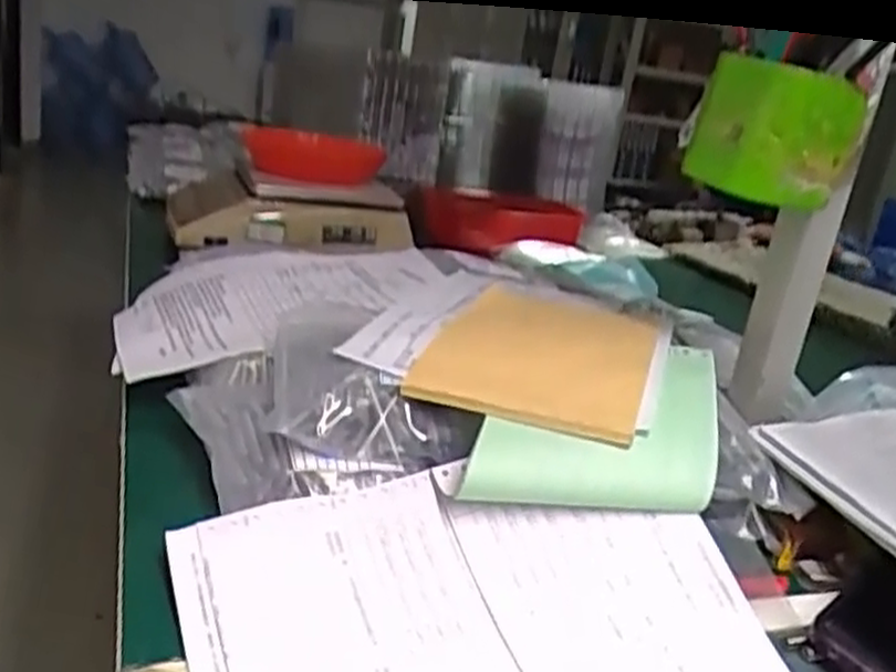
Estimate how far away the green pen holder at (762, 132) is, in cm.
55.4
